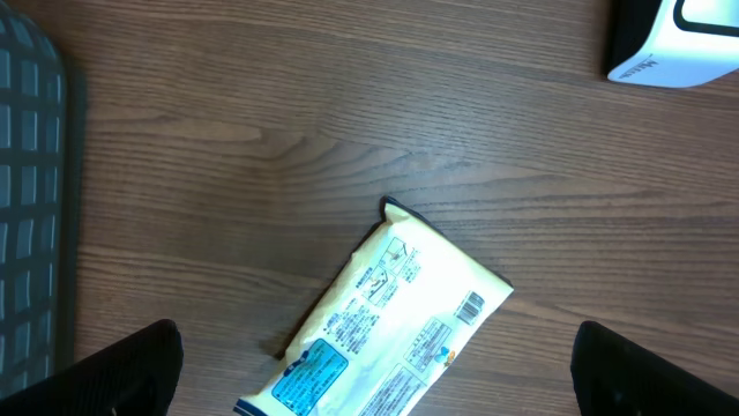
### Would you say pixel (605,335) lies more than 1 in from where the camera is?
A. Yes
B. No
A

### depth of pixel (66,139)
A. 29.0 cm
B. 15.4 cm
A

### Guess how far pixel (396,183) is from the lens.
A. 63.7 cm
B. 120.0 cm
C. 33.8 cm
C

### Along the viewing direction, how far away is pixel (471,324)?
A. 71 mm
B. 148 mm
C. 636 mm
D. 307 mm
D

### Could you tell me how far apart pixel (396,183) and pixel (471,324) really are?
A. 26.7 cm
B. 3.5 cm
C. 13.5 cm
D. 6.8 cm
C

